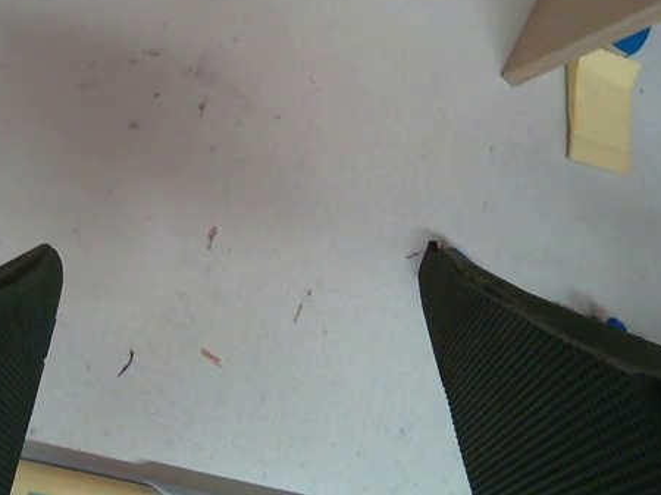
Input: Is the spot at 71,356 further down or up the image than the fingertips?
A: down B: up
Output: A
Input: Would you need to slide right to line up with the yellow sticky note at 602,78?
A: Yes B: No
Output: A
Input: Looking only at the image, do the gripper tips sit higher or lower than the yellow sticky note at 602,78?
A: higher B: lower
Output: B
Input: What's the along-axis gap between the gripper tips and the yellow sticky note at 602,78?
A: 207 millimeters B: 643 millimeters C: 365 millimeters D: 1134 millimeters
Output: A
